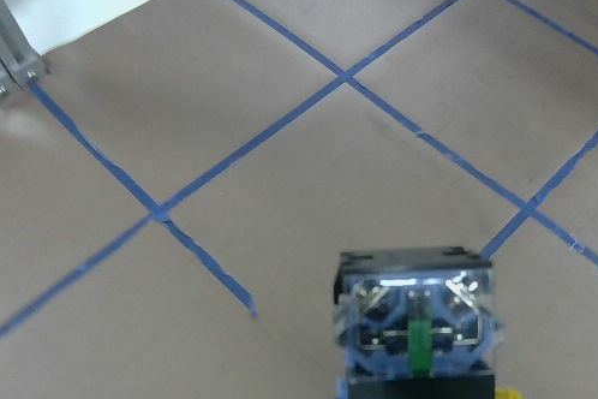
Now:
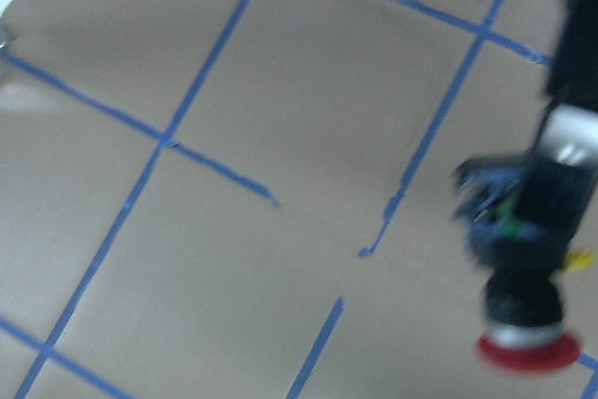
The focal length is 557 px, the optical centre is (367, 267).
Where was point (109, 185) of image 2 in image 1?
[75, 239]
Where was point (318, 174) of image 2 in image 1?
[314, 298]
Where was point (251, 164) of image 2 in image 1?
[243, 264]
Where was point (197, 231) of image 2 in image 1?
[151, 318]
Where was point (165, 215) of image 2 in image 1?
[122, 290]
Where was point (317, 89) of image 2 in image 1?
[341, 211]
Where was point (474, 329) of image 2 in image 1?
out of view
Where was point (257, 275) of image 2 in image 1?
[201, 392]
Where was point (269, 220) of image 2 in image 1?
[240, 331]
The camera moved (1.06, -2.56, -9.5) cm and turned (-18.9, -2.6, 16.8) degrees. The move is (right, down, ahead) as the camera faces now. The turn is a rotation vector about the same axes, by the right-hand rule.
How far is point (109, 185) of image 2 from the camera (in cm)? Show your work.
Match in image 1: (75, 239)
Lens distortion: small
Without the rotation = (75, 239) rotated by (18.9, 2.6, -16.8) degrees = (71, 138)
Shift in y = 138 - 185 = -47 px
Pixels from centre = 138 - 267 = -129 px
Depth = (focal length * move down - pixels from centre * move ahead) / shift = (557 * (-2.56) - (-129) * (-9.5)) / (-47) = (-1425.92 - 1225.5) / (-47) = -2651.42 / (-47) = 56.4 cm
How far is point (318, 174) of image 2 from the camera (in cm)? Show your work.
Match in image 1: (314, 298)
Lens distortion: small
Without the rotation = (314, 298) rotated by (18.9, 2.6, -16.8) degrees = (322, 124)
Shift in y = 124 - 174 = -50 px
Pixels from centre = 124 - 267 = -143 px
Depth = (focal length * move down - pixels from centre * move ahead) / shift = (557 * (-2.56) - (-143) * (-9.5)) / (-50) = (-1425.92 - 1358.5) / (-50) = -2784.42 / (-50) = 55.7 cm
